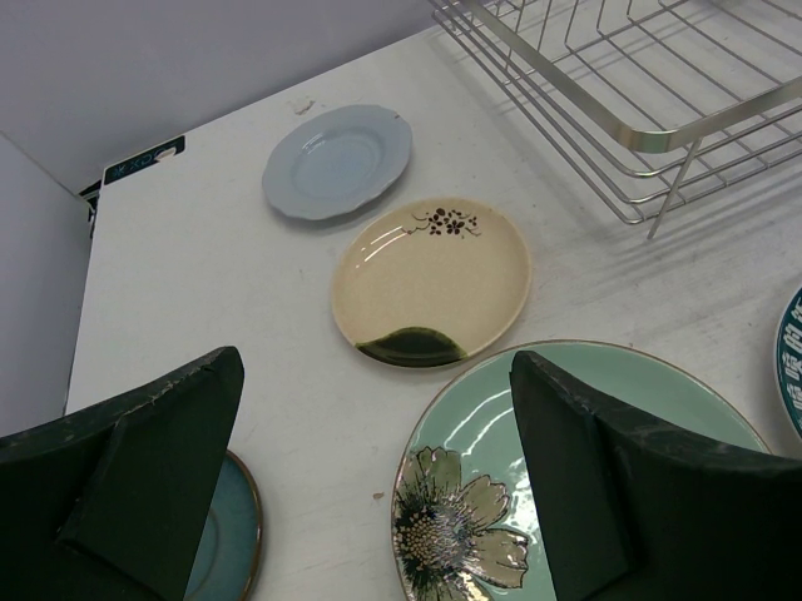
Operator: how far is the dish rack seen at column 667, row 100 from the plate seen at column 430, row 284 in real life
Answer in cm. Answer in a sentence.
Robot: Measured in 3D, the distance from the plate seen at column 430, row 284 to the dish rack seen at column 667, row 100 is 26.1 centimetres.
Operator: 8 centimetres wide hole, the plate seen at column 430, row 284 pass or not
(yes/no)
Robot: no
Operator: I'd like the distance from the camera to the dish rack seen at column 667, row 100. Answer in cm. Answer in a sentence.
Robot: Along the camera's viewing axis, the dish rack seen at column 667, row 100 is 41.3 centimetres out.
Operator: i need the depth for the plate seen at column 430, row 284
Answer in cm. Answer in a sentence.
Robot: From where the picture was taken, the plate seen at column 430, row 284 is about 37.4 centimetres away.
